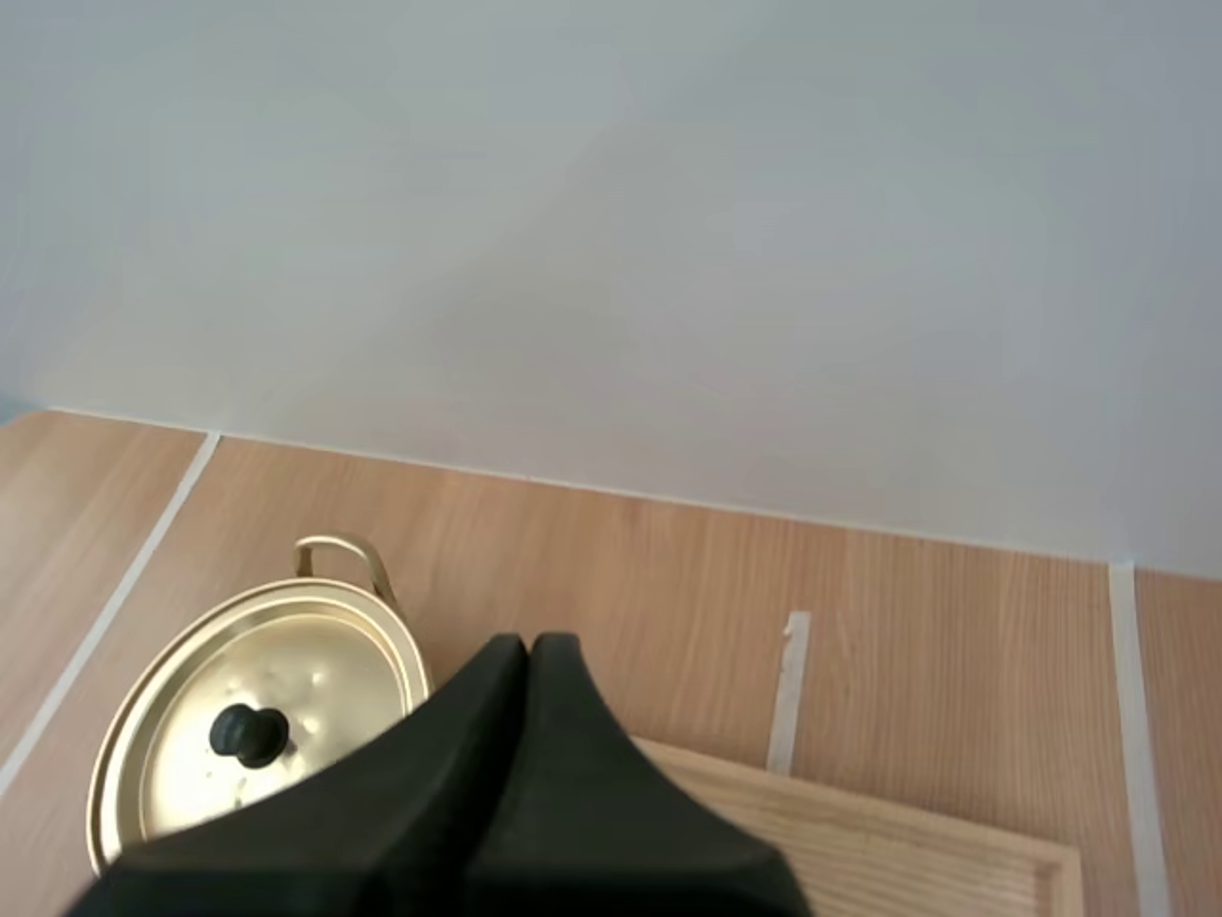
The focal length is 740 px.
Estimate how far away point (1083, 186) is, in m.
0.224
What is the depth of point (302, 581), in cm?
39.5
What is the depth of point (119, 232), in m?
0.371
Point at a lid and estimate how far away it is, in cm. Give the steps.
Location: (258, 690)
Edge pixels: (89, 796), (394, 603)
Size in the image = sqrt((394 - 89)^2 + (796 - 603)^2) = 361 px
Real size: about 17.0 cm
Depth = focal length * real size / size in the image = 740 * 17.0 / 361 = 34.8 cm
